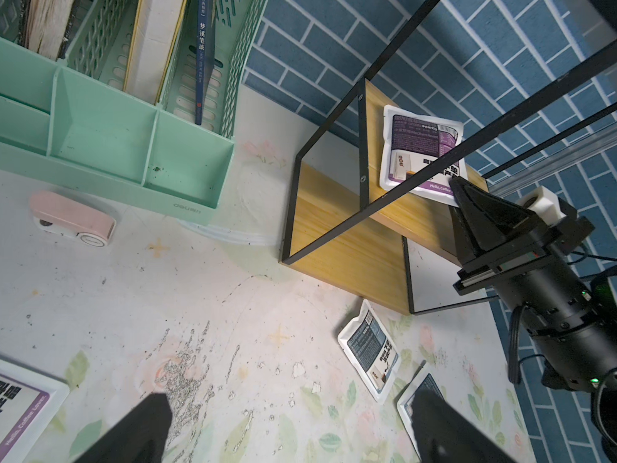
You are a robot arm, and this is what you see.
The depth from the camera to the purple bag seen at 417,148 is 31.5cm.
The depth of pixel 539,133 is 66.9cm.
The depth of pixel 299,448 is 30.1cm.
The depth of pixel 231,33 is 44.4cm.
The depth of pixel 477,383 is 56.7cm.
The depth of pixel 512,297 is 23.2cm.
